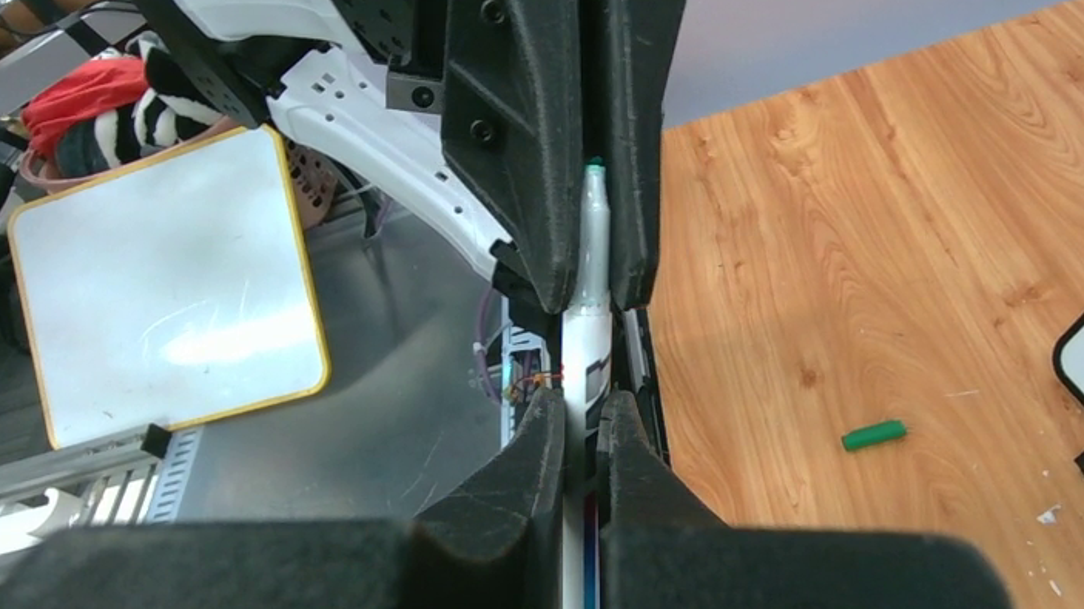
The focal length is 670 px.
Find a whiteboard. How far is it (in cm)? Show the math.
Location: (168, 298)
Edge pixels: (138, 164), (193, 423)
Span in the image = √((193 − 138)² + (423 − 164)²) = 265 px
Actual span ≈ 27.2 cm
Depth = focal length × actual span ÷ span in the image = 670 × 27.2 ÷ 265 = 68.8 cm
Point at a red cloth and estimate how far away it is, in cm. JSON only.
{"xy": [104, 84], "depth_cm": 69.4}
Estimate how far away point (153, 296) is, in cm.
66.5
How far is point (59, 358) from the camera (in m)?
0.68
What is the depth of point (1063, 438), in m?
0.42
